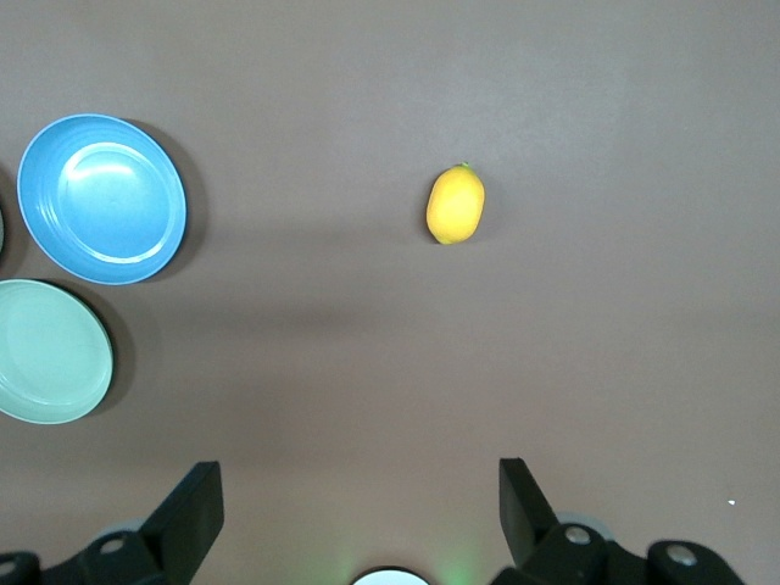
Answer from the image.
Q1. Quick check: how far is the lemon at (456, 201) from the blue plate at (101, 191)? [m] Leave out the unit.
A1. 0.418

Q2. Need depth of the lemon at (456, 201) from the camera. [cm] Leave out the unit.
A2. 50.5

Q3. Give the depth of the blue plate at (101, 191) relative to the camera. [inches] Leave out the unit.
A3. 21.9

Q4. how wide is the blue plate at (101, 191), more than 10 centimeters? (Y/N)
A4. Y

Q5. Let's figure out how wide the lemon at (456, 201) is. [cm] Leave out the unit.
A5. 5.7

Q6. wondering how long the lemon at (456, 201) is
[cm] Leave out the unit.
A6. 9.0

